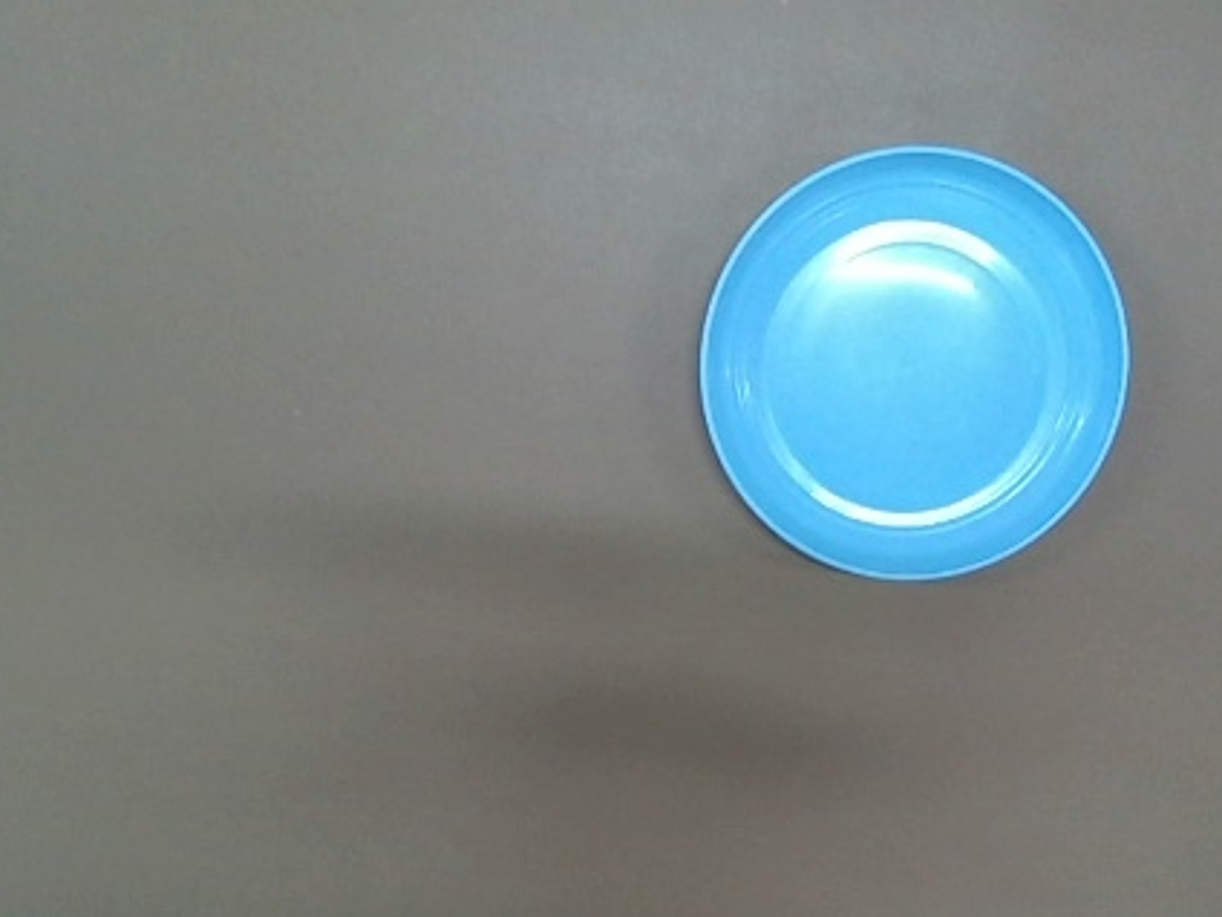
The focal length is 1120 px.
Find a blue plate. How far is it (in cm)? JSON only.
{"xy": [912, 361], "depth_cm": 52.8}
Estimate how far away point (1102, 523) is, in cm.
55.6
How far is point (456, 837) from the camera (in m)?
0.57
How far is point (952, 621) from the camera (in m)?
0.56
